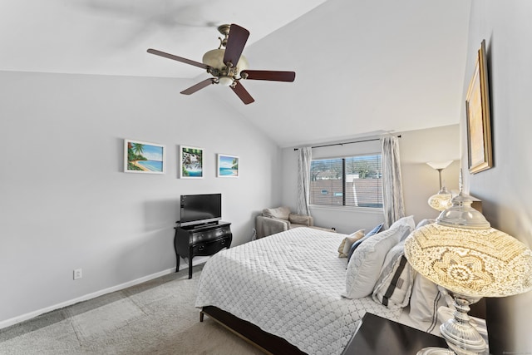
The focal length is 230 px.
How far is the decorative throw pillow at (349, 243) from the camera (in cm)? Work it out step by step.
Edges: (362, 229), (339, 257)
Physical size ≈ 36.6 cm
Apparent size = √((362 - 339)² + (257 - 229)²) = 36 px
Distance = focal length × physical size / apparent size = 230 × 36.6 / 36 = 233.8 cm
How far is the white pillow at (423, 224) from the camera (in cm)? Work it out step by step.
Edges: (415, 227), (434, 219)
Physical size ≈ 20.5 cm
Apparent size = √((434 - 415)² + (227 - 219)²) = 21 px
Distance = focal length × physical size / apparent size = 230 × 20.5 / 21 = 224.5 cm
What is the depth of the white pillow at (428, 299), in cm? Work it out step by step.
Edges: (428, 280), (428, 332)
Physical size ≈ 31.2 cm
Apparent size = 332 - 280 = 52 px
Distance = focal length × physical size / apparent size = 230 × 31.2 / 52 = 138.0 cm
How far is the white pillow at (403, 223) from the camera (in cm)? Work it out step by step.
Edges: (390, 226), (415, 227)
Physical size ≈ 25.4 cm
Apparent size = √((415 - 390)² + (227 - 226)²) = 25 px
Distance = focal length × physical size / apparent size = 230 × 25.4 / 25 = 233.7 cm
